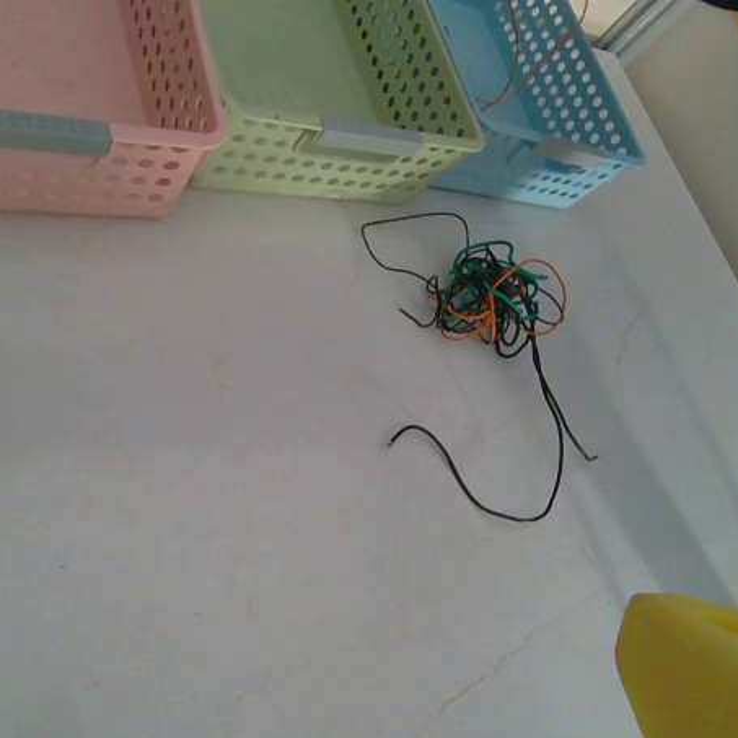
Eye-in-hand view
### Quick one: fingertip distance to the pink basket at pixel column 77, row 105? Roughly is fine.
approximately 40 cm

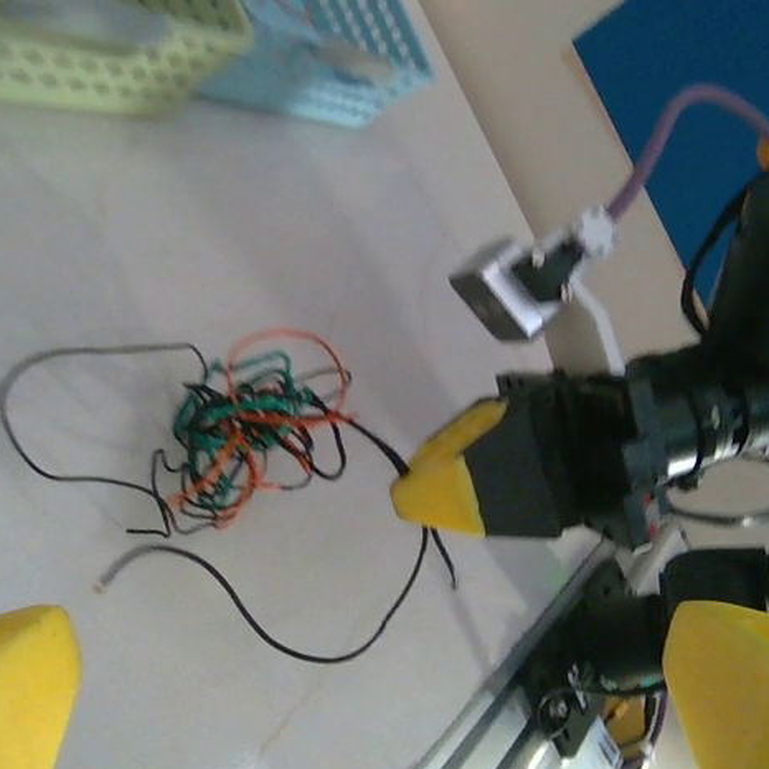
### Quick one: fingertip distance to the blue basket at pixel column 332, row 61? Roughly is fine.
approximately 43 cm

